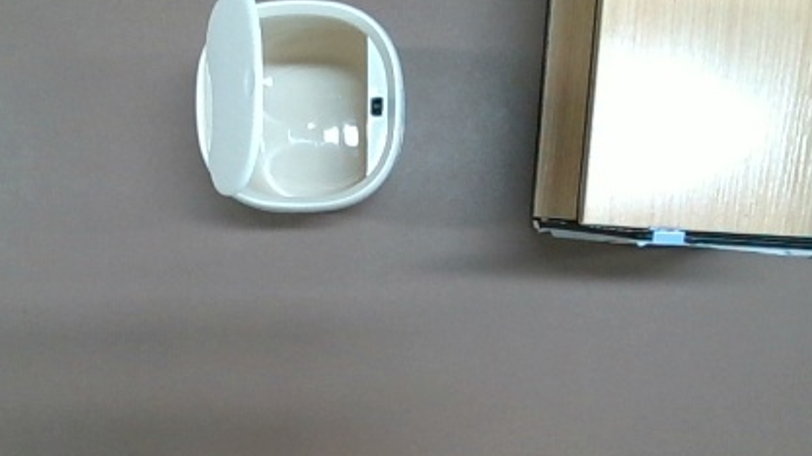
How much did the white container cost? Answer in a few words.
Can't tell from the photo.
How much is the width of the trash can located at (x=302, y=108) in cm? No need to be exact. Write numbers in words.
Thirteen centimetres.
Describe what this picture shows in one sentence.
A white container with its lid open sits on a plain grayish-brown surface, with a light wood-grained object at the upper right.
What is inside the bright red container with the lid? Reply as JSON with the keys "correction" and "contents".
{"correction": "The container is white, not red.", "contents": "It looks empty."}
